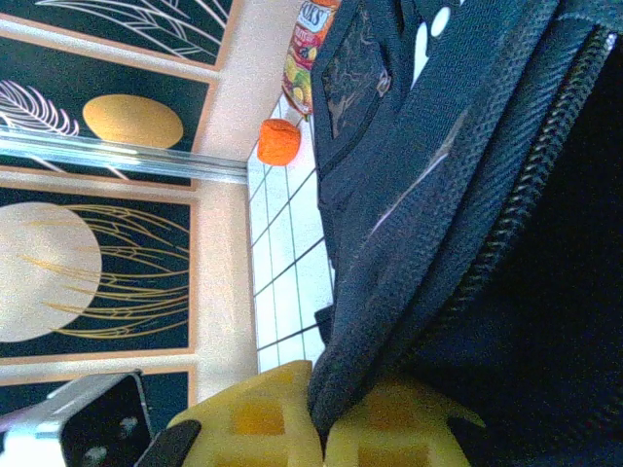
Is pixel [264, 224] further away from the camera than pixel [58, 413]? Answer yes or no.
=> Yes.
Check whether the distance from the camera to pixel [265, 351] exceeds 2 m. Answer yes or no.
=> No.
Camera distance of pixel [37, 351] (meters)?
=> 0.637 m.
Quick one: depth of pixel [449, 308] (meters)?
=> 0.062 m.
